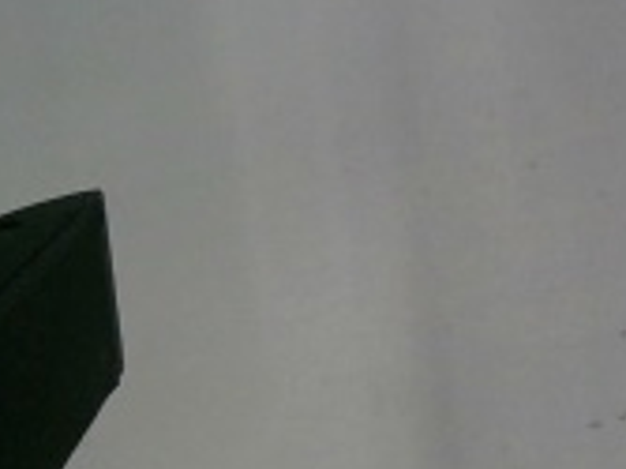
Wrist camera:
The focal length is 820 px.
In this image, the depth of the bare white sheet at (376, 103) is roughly 0.252 meters.
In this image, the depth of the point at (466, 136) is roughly 0.251 meters.
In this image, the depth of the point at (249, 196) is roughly 0.257 meters.
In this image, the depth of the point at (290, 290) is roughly 0.259 meters.
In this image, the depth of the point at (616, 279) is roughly 0.253 meters.
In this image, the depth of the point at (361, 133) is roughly 0.253 meters.
